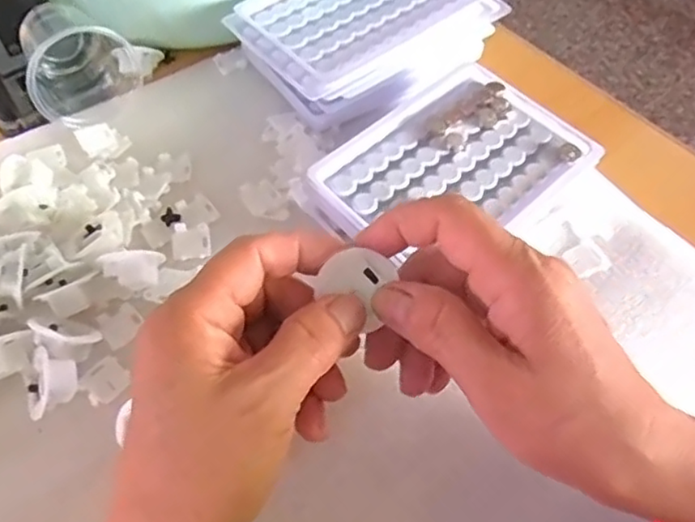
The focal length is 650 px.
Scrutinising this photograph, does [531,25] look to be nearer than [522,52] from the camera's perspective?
No

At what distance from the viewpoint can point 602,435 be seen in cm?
21.3

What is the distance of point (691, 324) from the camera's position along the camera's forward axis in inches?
12.77

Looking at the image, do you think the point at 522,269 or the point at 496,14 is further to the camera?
the point at 496,14

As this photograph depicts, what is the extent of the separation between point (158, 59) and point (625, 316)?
332mm

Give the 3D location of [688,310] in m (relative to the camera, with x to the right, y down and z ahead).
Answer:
(0.172, 0.025, 0.327)

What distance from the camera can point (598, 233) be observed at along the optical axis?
0.352 meters

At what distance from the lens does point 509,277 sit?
8.63 inches

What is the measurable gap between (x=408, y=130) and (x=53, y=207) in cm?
19.8

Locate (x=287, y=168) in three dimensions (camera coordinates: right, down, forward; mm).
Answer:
(-35, -54, 378)

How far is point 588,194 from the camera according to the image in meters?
0.364

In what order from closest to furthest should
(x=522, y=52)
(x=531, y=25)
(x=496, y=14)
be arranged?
(x=496, y=14) < (x=522, y=52) < (x=531, y=25)

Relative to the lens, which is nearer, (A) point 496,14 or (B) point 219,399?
(B) point 219,399

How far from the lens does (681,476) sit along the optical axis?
214 mm

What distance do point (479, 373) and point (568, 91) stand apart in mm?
290

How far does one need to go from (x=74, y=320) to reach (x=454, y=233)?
19.8 cm

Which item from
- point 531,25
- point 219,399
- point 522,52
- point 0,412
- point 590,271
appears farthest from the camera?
point 531,25

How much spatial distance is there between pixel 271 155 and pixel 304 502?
204 millimetres

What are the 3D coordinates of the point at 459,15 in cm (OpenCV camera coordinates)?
(6.8, -14.9, 39.5)

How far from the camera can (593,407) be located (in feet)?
0.693

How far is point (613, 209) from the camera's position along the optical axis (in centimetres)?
36.2

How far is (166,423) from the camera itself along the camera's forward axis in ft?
0.672

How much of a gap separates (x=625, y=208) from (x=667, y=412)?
0.168m
